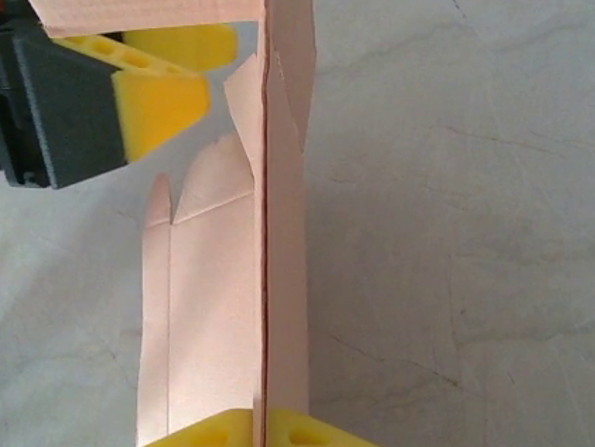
(1) Tell me the distance from the viewpoint to pixel (62,183). [m] Return JSON.
Solution: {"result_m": 0.210}
(2) Which is closer to the camera if you compare pixel (382,296) and pixel (563,391)? Return JSON.
Solution: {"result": "pixel (563,391)"}
(3) What's the camera's distance to pixel (461,13)? [m] Return JSON.
Solution: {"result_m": 0.307}
(4) Pick the nearer of pixel (101,341) and pixel (516,55). Return JSON.
Solution: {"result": "pixel (516,55)"}
(5) Along the viewing direction, how far away is pixel (423,123)? [m] Return JSON.
Solution: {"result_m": 0.299}
(6) What is the Euclidean distance between pixel (62,183) and pixel (101,341)? [m] Return JSON.
Solution: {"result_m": 0.213}
